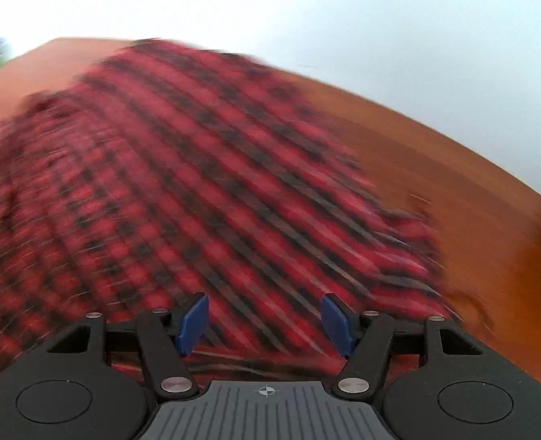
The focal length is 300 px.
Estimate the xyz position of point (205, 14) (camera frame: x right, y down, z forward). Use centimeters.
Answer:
(-13.2, -42.8, 51.4)

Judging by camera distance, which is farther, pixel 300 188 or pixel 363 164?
pixel 363 164

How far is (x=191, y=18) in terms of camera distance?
531 mm

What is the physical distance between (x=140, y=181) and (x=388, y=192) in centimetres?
27.2

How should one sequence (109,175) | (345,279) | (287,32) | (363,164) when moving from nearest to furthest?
(345,279)
(109,175)
(363,164)
(287,32)

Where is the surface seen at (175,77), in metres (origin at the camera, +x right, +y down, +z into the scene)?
(-0.103, -0.156, 0.292)

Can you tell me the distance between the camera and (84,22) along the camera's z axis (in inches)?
25.63

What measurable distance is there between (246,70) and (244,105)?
0.143 ft

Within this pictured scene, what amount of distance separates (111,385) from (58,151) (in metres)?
0.355

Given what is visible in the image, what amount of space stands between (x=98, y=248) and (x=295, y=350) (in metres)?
0.185

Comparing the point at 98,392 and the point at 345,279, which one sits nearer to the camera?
the point at 98,392

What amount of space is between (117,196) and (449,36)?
506 mm

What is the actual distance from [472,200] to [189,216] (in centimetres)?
36.3

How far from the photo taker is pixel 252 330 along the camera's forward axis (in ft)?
0.666

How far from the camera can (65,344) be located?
0.064 meters

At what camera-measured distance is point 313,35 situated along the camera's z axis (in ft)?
1.507

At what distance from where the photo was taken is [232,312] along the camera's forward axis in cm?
21.1

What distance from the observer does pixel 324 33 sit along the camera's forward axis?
44.7cm

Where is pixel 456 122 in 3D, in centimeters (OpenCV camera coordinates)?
(32.0, -16.8, 42.8)

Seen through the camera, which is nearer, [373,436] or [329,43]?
[373,436]

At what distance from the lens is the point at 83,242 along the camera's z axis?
0.236m

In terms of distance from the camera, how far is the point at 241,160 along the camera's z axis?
261 millimetres

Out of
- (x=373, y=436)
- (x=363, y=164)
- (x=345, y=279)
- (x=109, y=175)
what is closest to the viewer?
(x=373, y=436)
